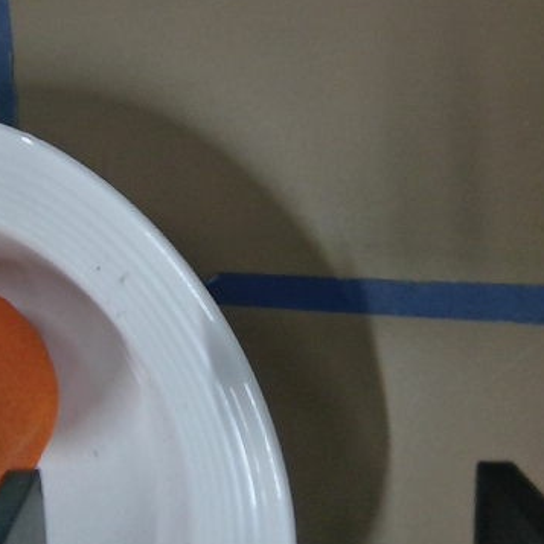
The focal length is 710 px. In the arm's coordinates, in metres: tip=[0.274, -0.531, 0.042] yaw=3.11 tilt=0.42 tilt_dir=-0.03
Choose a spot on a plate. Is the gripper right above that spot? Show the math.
Plate: at (215, 363)
Going straight down, the gripper lands at: (273, 457)
Offset right in the picture ≈ -0.013 m
Offset up in the picture ≈ 0.023 m
Picture right, in the arm's axes = (cos(yaw), sin(yaw)) = (cos(3.11), sin(3.11)) = (-1.000, 0.032)
Picture up, in the arm's axes = (-sin(yaw), cos(yaw)) = (-0.032, -1.000)
Move = offset right × picture right + offset up × picture up = -0.013 × (-1.000, 0.032) + 0.023 × (-0.032, -1.000) = (0.012, -0.023) m
New position = tip + move = (0.274, -0.531) + (0.012, -0.023) = (0.286, -0.554) m
Length of the move = √(0.012² + (-0.023)²) = 0.026 m
Lined up (within 0.02 m)? 0.026 ≥ 0.02, so no
